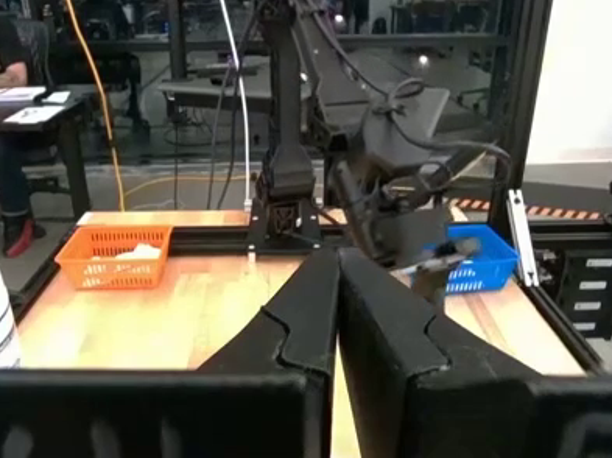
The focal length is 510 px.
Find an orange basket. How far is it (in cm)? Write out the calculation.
Position in the image: (87, 260)
Edge pixels: (56, 257), (165, 257)
Apparent span = 165 - 56 = 109 px
True span ≈ 16.5 cm
Distance = focal length * true span / apparent span = 510 * 16.5 / 109 = 77.2 cm
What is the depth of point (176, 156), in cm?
340.5
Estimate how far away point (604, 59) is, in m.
3.04
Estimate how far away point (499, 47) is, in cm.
333.8
